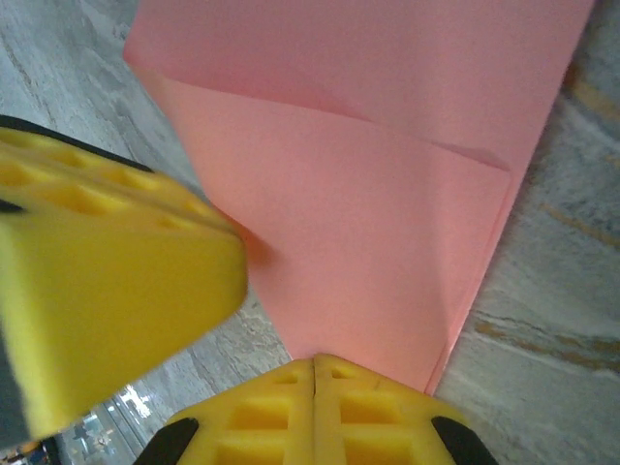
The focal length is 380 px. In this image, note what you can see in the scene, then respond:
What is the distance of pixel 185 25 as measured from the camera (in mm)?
95

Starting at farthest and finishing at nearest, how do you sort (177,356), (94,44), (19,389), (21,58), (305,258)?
1. (21,58)
2. (177,356)
3. (94,44)
4. (305,258)
5. (19,389)

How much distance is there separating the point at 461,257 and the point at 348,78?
0.118ft

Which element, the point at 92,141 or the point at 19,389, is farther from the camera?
the point at 92,141

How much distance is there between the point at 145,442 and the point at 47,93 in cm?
21.2

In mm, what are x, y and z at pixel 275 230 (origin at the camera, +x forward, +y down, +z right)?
(89, -1, -8)

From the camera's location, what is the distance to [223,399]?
0.070 m

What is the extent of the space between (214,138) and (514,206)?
73mm

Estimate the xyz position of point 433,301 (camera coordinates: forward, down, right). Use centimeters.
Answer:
(6.6, 1.2, 2.1)

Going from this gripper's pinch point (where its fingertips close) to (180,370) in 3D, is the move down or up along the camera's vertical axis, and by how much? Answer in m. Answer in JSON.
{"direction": "down", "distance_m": 0.024}

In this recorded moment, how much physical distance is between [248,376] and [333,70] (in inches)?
3.80

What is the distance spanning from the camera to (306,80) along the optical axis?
0.073m

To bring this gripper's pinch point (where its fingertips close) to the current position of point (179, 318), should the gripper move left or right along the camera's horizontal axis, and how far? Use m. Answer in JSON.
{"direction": "left", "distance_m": 0.024}

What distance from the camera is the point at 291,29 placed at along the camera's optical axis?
0.237 ft

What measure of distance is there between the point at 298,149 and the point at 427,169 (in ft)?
0.093

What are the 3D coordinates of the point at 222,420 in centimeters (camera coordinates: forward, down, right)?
(6.4, 3.2, -1.5)

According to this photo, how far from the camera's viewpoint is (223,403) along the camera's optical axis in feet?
0.227

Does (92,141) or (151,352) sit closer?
(151,352)

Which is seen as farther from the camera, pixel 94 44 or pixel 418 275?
pixel 94 44

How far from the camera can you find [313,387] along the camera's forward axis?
7.4 cm

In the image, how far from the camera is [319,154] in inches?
2.92

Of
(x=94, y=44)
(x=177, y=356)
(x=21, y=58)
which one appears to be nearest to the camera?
(x=94, y=44)

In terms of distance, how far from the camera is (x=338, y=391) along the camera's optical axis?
2.84 inches

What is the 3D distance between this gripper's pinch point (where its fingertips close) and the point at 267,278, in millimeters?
27

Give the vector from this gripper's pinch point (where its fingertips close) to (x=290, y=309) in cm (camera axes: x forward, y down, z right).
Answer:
(0.1, -1.6, -0.6)

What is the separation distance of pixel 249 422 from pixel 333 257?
36 mm

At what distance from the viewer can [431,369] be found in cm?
7.1
